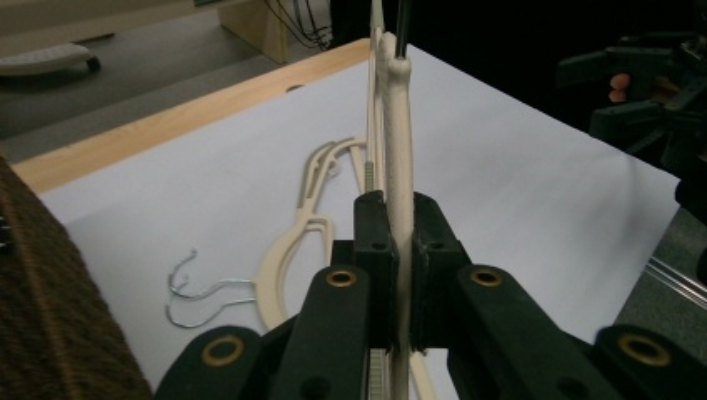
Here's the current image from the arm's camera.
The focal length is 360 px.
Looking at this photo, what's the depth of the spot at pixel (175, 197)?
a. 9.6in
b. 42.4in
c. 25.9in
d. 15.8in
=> d
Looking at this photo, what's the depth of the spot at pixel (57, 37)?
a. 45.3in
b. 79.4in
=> a
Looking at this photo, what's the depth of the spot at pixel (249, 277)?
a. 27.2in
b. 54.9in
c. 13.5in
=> c
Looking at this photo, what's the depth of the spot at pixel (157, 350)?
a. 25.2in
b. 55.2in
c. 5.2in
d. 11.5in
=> d
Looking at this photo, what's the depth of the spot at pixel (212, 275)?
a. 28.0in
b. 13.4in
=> b
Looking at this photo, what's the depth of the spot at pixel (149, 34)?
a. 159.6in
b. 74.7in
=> b
